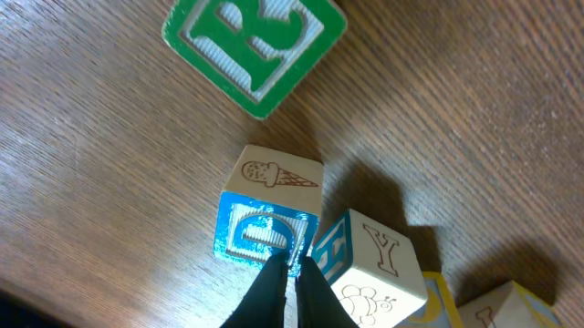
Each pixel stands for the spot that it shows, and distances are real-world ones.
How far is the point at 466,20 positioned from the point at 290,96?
55 millimetres

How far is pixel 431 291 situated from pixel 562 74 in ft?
0.296

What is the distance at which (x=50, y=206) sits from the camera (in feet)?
0.462

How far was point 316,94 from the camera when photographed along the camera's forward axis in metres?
0.098

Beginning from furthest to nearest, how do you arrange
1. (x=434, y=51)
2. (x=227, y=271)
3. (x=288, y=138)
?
(x=227, y=271)
(x=288, y=138)
(x=434, y=51)

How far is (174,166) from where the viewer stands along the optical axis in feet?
0.394

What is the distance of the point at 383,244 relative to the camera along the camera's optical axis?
0.358 feet

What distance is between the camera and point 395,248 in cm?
11.1

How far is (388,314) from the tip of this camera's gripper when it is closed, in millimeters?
41

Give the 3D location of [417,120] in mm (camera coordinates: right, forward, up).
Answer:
(43, 99, 14)

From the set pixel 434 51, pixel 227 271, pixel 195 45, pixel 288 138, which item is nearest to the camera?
pixel 195 45

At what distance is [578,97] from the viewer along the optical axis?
0.293 feet

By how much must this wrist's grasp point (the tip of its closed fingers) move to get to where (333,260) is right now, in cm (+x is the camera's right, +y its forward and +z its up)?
(1.6, 1.2, 0.0)

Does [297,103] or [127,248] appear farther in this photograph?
[127,248]

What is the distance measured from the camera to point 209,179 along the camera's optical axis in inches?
4.77

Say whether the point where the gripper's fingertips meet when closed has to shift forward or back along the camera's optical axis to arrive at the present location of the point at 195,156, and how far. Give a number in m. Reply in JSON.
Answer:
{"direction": "forward", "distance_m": 0.022}

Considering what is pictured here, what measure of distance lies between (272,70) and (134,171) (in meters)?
0.088

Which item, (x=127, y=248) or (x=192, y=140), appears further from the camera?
(x=127, y=248)

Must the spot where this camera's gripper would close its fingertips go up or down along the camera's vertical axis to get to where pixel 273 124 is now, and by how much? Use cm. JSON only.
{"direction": "up", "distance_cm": 4.9}

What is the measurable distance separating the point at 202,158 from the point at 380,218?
7.6 cm

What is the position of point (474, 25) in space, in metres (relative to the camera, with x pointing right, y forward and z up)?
(0.052, 0.083, 0.039)

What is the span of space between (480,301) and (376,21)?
0.426ft

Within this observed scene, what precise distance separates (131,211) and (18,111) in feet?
0.192

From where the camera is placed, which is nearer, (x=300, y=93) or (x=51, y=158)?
(x=300, y=93)

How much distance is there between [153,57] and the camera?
0.099 meters

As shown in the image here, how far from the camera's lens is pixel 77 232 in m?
0.148

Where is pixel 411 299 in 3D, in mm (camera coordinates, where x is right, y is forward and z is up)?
(41, 98, -46)
